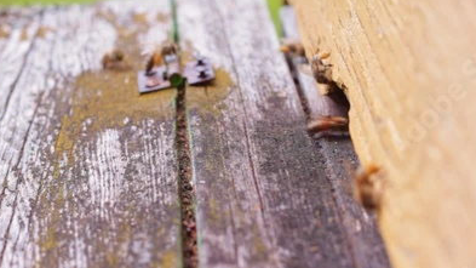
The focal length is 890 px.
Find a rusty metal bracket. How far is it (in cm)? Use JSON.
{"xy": [175, 77], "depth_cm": 44.1}
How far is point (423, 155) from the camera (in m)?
0.300
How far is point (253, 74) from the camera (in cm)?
44.6
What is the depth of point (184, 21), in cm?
52.6
